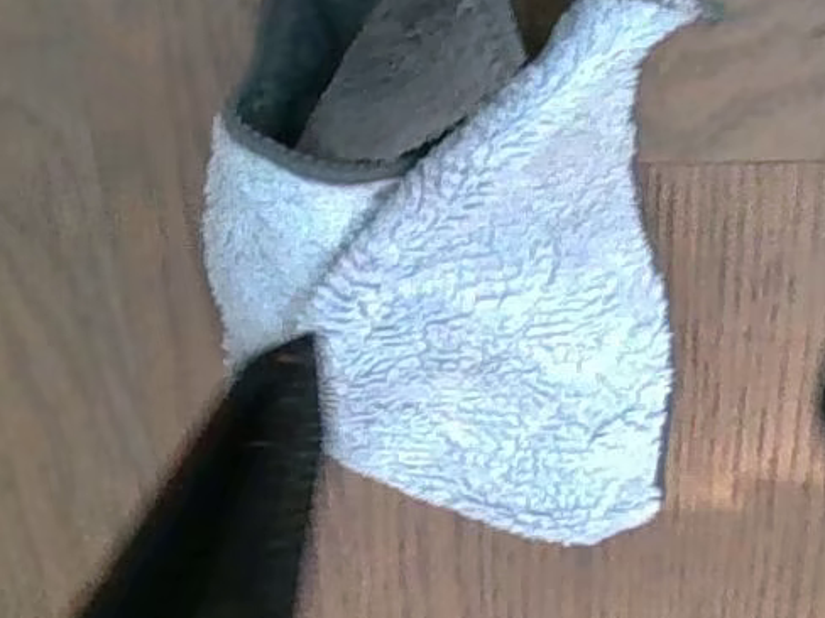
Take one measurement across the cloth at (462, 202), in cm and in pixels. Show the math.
Actual size ~ 10.4 cm
Opposite edges: (206, 179), (639, 219)
Apparent size = sqrt((639 - 206)**2 + (219 - 179)**2) = 435 px
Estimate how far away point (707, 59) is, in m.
0.266
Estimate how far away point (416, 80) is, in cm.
22.0
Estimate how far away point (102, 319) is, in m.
0.308
